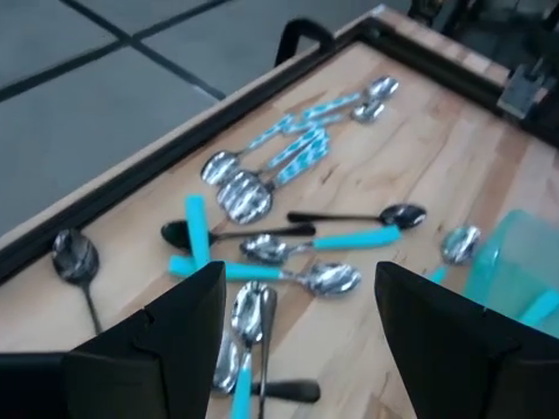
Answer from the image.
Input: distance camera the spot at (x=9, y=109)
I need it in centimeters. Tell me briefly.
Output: In camera coordinates, the spot at (x=9, y=109) has a depth of 154 cm.
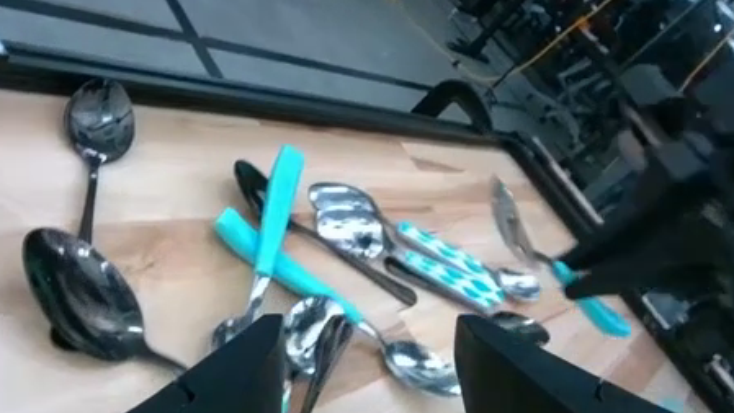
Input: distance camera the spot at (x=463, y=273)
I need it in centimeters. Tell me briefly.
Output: In camera coordinates, the spot at (x=463, y=273) has a depth of 47 cm.
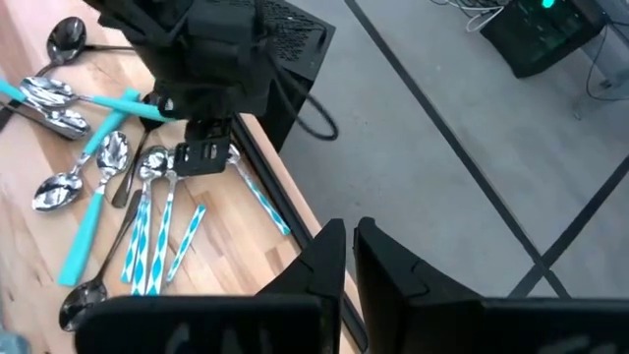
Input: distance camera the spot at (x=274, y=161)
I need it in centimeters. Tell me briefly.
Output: In camera coordinates, the spot at (x=274, y=161) has a depth of 49 cm.
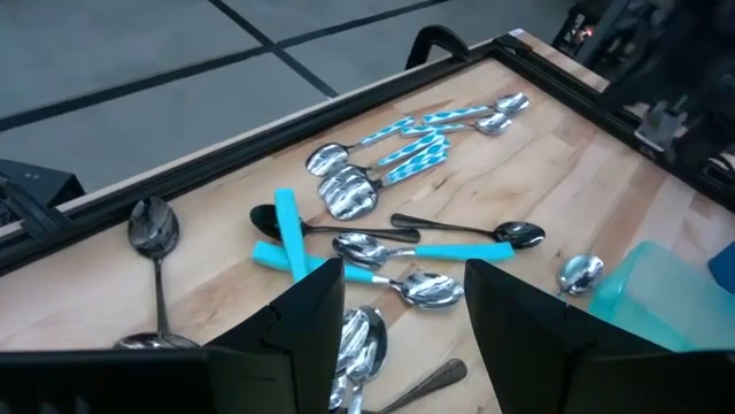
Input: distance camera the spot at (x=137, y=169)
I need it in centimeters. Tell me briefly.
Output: In camera coordinates, the spot at (x=137, y=169) has a depth of 138 cm.
